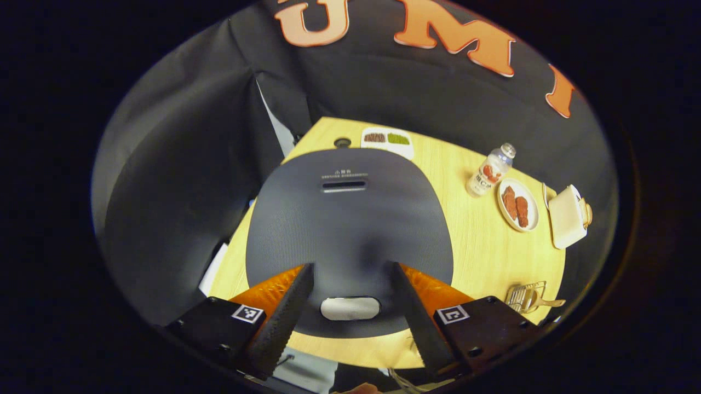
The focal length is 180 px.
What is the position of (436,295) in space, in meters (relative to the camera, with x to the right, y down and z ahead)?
(0.052, 0.067, 0.084)

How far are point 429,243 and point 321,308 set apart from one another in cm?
12.1

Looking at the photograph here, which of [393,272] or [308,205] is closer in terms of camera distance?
[393,272]

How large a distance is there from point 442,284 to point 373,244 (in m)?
0.074

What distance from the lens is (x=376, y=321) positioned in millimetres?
116

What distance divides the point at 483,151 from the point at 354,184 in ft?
1.819

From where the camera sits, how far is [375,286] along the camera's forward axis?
0.437 ft

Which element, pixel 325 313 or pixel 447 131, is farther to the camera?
pixel 447 131

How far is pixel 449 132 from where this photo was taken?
18.56 inches

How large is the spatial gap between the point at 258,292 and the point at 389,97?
60.6 centimetres

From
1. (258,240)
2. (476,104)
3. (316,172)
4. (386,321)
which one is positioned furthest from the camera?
(476,104)

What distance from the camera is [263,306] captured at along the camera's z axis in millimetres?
72

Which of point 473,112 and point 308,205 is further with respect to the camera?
point 473,112

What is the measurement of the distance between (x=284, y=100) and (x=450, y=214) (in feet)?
3.221

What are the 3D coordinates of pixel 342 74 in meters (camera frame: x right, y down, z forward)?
(-0.035, -0.485, 0.447)

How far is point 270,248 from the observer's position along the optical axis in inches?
5.80

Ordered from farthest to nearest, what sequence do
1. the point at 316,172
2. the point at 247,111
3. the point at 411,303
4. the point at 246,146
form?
1. the point at 246,146
2. the point at 247,111
3. the point at 316,172
4. the point at 411,303

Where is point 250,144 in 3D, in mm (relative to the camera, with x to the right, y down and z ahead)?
(-590, -367, 842)

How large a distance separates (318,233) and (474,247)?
38.9cm

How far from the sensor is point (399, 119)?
0.516 metres

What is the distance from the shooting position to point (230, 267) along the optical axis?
32.4cm

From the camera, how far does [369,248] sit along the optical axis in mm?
151

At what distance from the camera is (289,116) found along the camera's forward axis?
87.5 cm
